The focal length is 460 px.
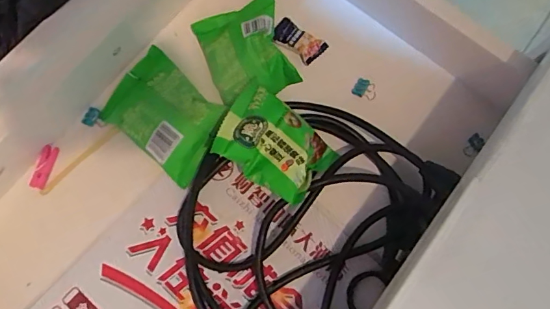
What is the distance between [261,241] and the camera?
0.350 m

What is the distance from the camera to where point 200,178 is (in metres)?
0.356

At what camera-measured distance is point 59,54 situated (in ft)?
1.104

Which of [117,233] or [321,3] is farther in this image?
[321,3]

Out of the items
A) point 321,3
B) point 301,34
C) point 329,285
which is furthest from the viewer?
point 321,3

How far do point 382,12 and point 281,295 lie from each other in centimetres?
26.0

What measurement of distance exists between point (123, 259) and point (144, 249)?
0.018m

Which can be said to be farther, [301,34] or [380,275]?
[301,34]

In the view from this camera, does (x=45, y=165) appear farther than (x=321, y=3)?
No

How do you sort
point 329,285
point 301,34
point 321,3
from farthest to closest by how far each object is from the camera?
point 321,3 > point 301,34 > point 329,285

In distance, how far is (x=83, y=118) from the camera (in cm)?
38.0

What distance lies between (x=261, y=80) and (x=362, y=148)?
4.07 inches

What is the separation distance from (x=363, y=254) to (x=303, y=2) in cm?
24.3

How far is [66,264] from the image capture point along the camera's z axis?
355 millimetres

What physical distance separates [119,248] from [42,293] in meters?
0.065

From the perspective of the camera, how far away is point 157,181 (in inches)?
14.74

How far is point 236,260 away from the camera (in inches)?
14.23

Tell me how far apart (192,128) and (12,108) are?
0.129m

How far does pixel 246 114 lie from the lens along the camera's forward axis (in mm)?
352

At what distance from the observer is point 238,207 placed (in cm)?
37.0

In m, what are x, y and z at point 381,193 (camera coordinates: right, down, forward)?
(0.088, 0.032, 0.376)

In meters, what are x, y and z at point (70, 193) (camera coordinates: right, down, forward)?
(-0.164, 0.031, 0.368)

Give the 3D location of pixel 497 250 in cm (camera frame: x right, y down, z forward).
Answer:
(13.2, 5.7, 27.2)
